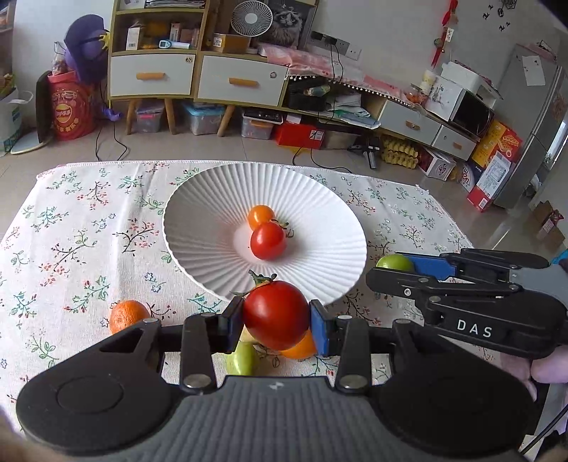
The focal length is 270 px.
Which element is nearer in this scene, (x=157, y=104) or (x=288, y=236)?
(x=288, y=236)

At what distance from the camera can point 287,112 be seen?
1.141 metres

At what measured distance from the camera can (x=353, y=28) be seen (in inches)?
40.19

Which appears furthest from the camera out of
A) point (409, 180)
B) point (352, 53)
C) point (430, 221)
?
point (409, 180)

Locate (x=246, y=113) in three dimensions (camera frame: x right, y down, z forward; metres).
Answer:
(-0.131, -0.584, 1.092)

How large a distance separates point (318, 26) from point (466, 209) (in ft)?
4.662

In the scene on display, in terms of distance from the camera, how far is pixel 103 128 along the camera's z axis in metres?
0.983

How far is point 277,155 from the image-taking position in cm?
113.7

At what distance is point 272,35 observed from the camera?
0.988 meters

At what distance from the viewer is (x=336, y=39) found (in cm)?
105.3

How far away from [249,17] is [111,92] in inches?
26.01

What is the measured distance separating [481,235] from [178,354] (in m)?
1.696

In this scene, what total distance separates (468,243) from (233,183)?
17.64 inches

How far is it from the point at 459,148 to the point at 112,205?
1.949 metres

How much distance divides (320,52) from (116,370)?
58.70 inches

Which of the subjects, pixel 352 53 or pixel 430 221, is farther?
pixel 352 53

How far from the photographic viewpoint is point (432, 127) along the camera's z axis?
1266 mm

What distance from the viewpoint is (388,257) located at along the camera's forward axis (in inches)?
7.25

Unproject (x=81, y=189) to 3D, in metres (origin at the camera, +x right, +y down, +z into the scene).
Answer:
(-0.265, -0.074, 0.285)

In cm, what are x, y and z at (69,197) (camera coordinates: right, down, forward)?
(-27.6, -6.1, 26.9)

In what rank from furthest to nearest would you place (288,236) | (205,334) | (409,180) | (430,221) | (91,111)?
1. (409,180)
2. (91,111)
3. (430,221)
4. (288,236)
5. (205,334)

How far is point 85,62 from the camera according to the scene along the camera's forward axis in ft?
2.233

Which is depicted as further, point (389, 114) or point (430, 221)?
point (389, 114)
